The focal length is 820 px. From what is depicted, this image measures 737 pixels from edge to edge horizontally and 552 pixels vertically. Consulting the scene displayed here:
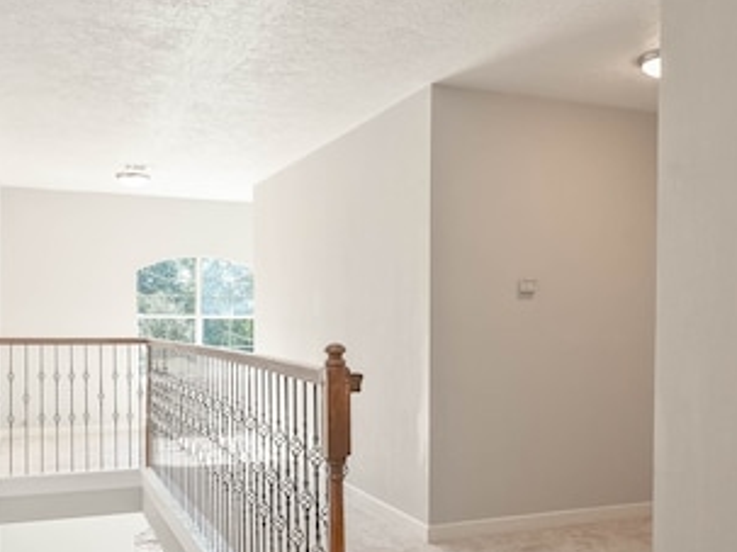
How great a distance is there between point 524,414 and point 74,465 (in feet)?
12.5

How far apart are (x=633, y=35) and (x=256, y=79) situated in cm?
196

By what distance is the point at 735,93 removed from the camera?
8.61 ft

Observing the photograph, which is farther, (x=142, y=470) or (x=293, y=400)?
(x=142, y=470)

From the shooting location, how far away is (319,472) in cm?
260

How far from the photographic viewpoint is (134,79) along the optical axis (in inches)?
180

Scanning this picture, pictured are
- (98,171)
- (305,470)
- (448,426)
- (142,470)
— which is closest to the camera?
(305,470)

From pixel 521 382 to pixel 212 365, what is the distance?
5.74ft

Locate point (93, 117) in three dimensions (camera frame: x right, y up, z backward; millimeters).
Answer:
(-1784, 1016, -5451)

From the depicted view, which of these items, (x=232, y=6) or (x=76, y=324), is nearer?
(x=232, y=6)

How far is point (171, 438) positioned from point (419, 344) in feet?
6.29

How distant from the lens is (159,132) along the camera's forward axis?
5.82 m

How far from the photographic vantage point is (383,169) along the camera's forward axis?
516 centimetres

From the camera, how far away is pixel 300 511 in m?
2.73

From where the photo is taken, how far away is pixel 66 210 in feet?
27.9

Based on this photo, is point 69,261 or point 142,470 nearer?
point 142,470

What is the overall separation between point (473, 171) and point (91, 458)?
4.37 m

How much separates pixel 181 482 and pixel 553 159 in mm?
3002

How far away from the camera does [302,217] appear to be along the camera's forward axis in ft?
21.6

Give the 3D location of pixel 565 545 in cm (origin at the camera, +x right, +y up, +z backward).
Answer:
(106, -146, -431)

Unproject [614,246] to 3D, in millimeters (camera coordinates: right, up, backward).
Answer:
(1479, 169, -4936)

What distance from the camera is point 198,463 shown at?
4514 mm

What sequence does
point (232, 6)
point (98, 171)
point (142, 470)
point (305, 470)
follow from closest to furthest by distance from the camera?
1. point (305, 470)
2. point (232, 6)
3. point (142, 470)
4. point (98, 171)
